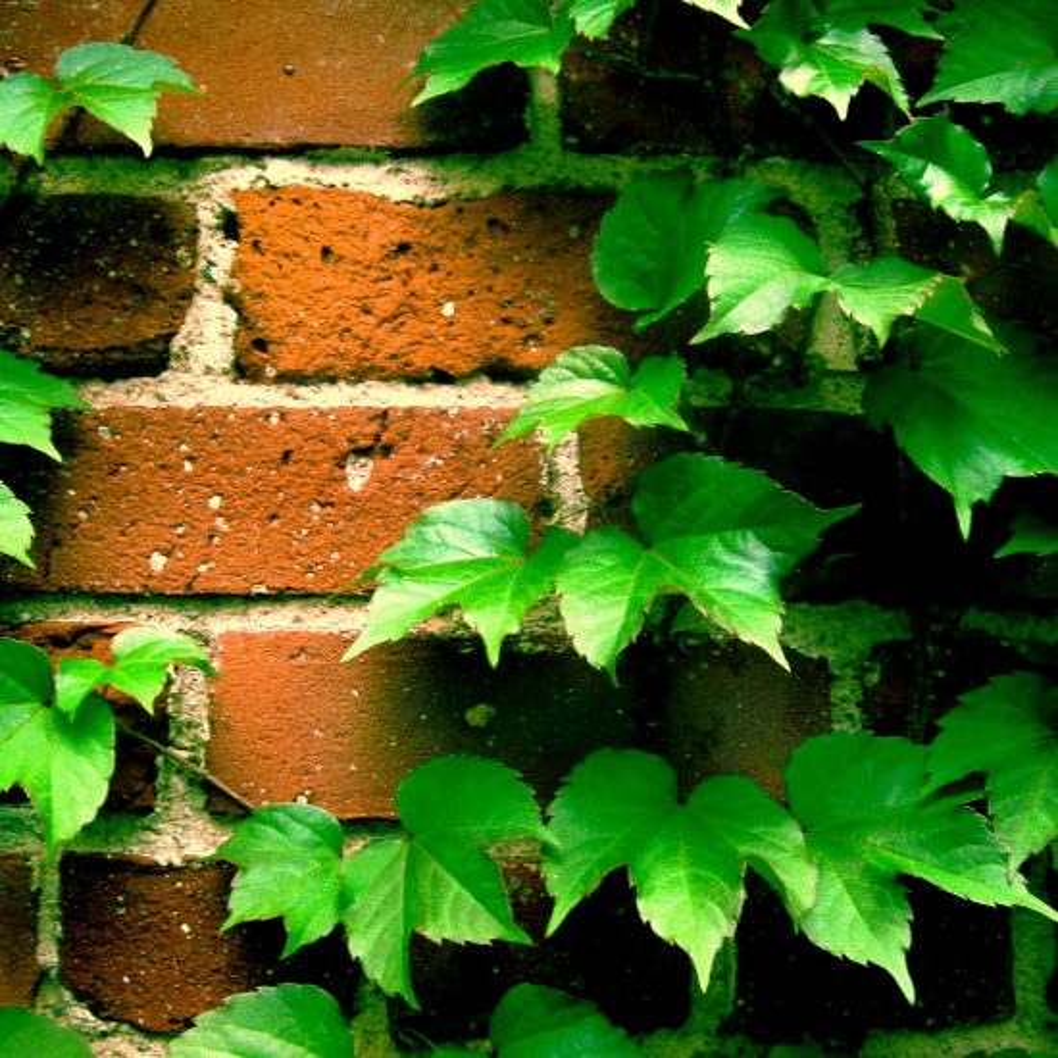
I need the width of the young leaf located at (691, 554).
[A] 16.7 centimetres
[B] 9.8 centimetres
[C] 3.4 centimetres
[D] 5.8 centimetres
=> B
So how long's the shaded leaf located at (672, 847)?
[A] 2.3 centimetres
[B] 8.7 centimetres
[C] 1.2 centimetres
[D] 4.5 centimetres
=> B
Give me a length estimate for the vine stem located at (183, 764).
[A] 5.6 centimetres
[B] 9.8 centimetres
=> A
